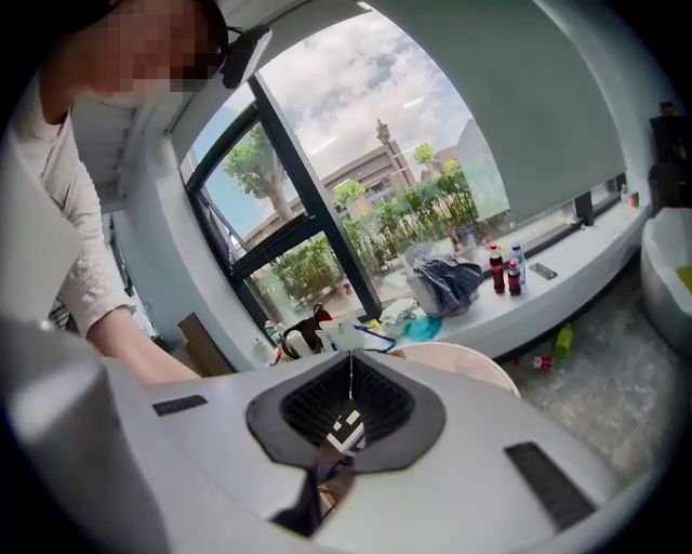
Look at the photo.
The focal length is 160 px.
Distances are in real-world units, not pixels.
The Euclidean distance from the point at 384,341 to the point at 394,187 measures 78.5cm.
The depth of the point at 384,341 is 76.9cm.
The range from the camera to the point at 500,318 is 53.9cm.
Of the point at 438,351 and the point at 234,326, nearest the camera position is the point at 438,351.
